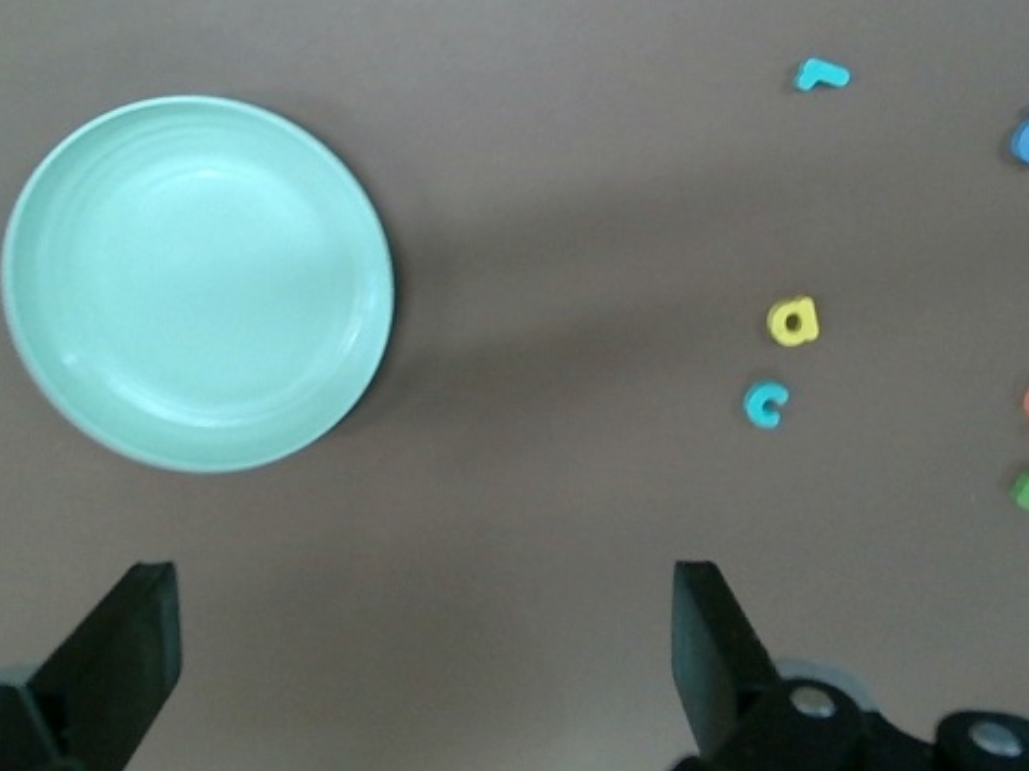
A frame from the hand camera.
Would the plate at <198, 265> go between two walls 300 mm apart? Answer yes or no.
Yes.
please estimate depth for the plate at <198, 265>
446 mm.
